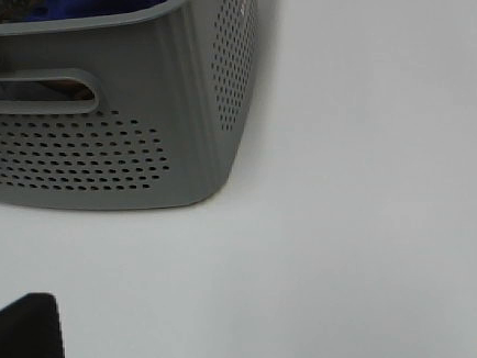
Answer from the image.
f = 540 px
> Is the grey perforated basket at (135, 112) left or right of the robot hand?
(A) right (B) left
(B)
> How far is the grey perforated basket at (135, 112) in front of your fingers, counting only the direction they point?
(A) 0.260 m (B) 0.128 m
(A)
